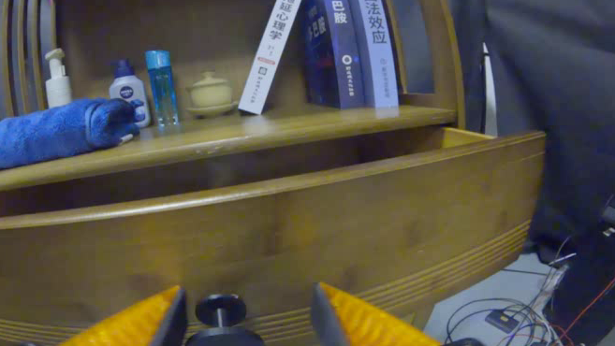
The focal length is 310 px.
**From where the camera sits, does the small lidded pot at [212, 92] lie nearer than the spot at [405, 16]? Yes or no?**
Yes

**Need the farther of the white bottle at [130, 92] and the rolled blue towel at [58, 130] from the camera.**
Of the two, the white bottle at [130, 92] and the rolled blue towel at [58, 130], the farther is the white bottle.

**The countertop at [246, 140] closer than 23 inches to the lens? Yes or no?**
Yes

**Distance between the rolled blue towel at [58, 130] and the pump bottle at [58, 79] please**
The distance from the rolled blue towel at [58, 130] to the pump bottle at [58, 79] is 9.5 inches.

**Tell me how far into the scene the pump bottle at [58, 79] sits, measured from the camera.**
The pump bottle at [58, 79] is at a depth of 13.8 inches.

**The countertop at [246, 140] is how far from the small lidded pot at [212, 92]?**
Measured in 3D, the distance from the small lidded pot at [212, 92] to the countertop at [246, 140] is 10.3 inches.

